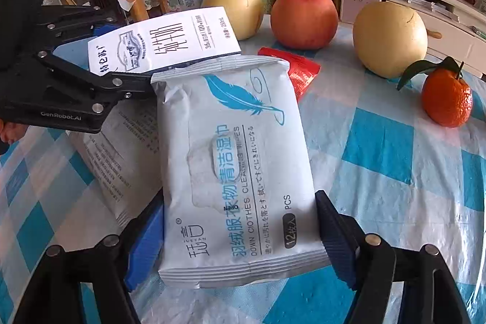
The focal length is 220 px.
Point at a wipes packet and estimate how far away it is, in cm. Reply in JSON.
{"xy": [235, 162], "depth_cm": 10.7}
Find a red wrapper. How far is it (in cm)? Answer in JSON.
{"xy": [302, 70], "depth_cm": 16.4}
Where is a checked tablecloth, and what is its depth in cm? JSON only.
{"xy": [408, 189], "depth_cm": 11.5}
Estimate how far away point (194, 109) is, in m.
0.120
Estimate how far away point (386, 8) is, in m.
0.143
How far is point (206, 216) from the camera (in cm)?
9.9
